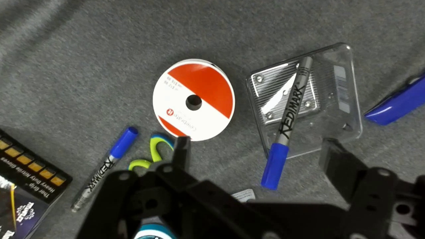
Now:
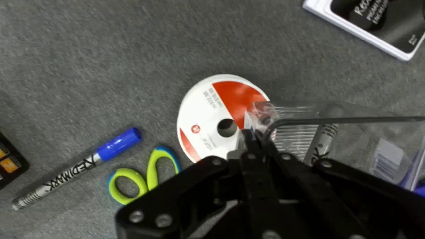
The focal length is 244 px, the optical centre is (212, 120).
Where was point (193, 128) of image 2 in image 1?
[168, 112]
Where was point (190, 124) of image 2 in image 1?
[164, 110]
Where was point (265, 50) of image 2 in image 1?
[204, 30]
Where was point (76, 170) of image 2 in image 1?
[101, 171]
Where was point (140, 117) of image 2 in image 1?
[132, 118]
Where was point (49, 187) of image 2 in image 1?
[89, 189]
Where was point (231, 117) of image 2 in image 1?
[193, 93]
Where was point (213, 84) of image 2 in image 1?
[168, 72]
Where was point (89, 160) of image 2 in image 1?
[107, 161]
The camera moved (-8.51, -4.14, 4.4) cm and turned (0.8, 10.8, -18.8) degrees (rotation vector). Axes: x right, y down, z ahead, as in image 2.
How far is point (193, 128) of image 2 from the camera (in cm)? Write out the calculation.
Match in image 1: (168, 112)
Lens distortion: small
With the camera's turn undone = (168, 112) rotated by (-0.8, -10.8, 18.8) degrees = (124, 93)
Parallax in x = 124 − 193 = -69 px
Pixels from centre = 124 − 212 = -88 px
Depth = (focal length × move right − pixels from centre × move ahead) / parallax = (244 × (-8.51) − (-88) × 4.4) / (-69) = (-2076.44 − (-387.2)) / (-69) = -1689.24 / (-69) = 24.5 cm
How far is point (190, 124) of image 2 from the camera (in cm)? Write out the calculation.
Match in image 1: (164, 110)
Lens distortion: small
With the camera's turn undone = (164, 110) rotated by (-0.8, -10.8, 18.8) degrees = (120, 89)
Parallax in x = 120 − 190 = -70 px
Pixels from centre = 120 − 212 = -92 px
Depth = (focal length × move right − pixels from centre × move ahead) / parallax = (244 × (-8.51) − (-92) × 4.4) / (-70) = (-2076.44 − (-404.8)) / (-70) = -1671.64 / (-70) = 23.9 cm
